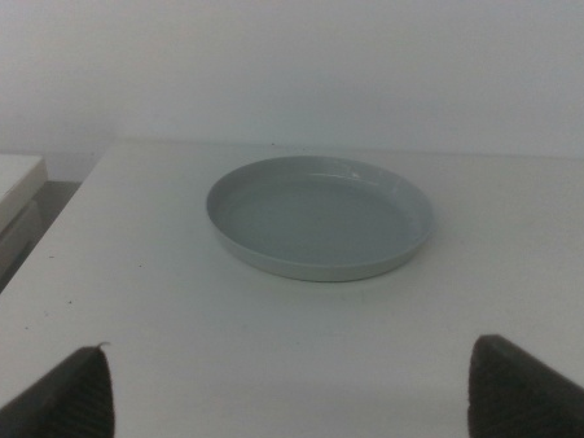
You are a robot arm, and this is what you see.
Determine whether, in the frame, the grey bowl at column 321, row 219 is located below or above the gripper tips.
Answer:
above
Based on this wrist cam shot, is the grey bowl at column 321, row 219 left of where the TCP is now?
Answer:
no
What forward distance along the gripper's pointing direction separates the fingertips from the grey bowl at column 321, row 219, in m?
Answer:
0.353
